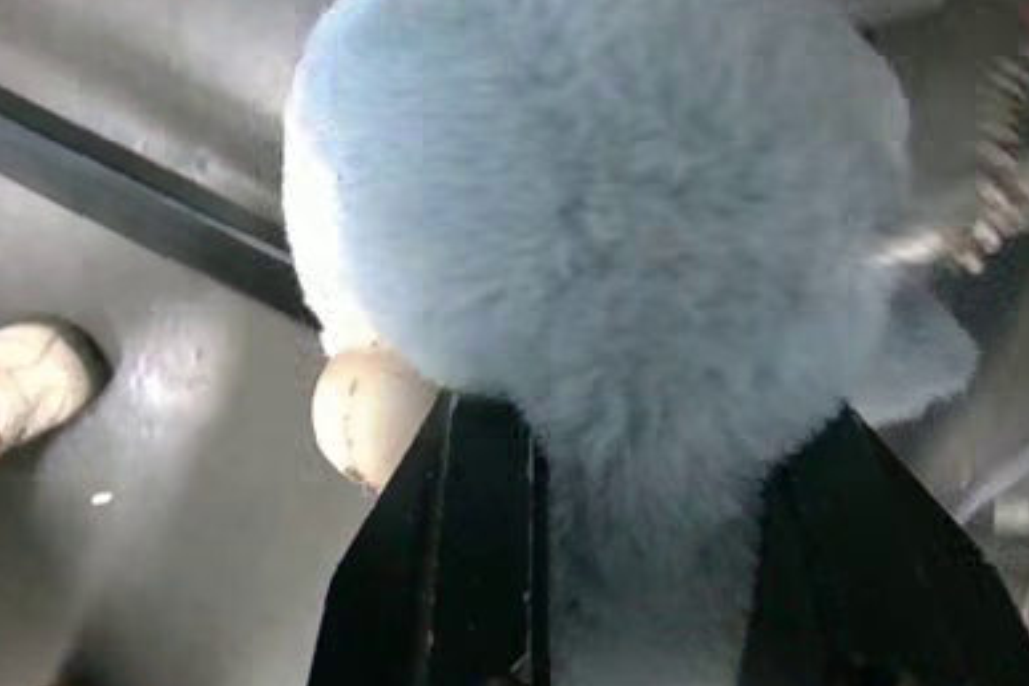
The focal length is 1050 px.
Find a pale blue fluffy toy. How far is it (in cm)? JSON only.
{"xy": [599, 203], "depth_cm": 7.6}
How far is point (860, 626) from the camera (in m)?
0.065
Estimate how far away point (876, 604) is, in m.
0.067
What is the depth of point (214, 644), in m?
0.949
